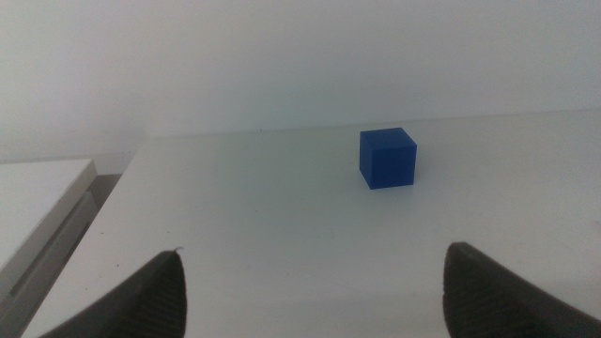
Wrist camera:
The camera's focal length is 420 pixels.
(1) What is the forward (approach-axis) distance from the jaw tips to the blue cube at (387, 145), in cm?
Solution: ~33.3 cm
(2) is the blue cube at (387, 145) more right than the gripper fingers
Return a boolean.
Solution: true
